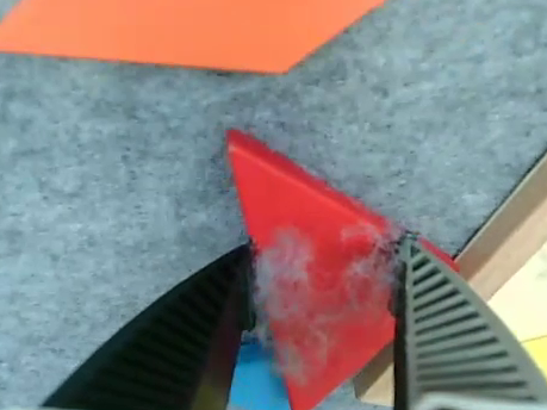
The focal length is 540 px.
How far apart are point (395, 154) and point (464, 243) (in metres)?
0.037

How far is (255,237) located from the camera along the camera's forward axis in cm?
12.2

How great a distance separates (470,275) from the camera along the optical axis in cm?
13.5

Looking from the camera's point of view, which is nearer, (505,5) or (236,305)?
(505,5)

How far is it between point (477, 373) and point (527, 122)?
0.174ft

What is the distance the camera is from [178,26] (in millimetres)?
90

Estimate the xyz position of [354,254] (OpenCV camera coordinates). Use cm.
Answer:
(1.8, 1.1, 12.0)

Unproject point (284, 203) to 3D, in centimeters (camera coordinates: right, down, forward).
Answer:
(0.2, 0.0, 11.7)

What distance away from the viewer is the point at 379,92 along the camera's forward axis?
4.06 inches

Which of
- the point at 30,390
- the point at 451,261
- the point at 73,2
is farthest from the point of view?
the point at 30,390

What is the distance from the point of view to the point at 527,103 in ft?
0.348

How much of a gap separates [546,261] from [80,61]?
119 millimetres

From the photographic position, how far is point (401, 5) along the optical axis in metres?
0.092

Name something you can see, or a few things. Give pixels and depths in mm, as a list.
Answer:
- red triangle (294, 202): 117 mm

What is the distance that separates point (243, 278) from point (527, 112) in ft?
0.226

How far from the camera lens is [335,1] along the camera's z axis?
0.089 meters

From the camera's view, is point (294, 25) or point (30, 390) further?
point (30, 390)

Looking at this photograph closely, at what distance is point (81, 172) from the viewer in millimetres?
114
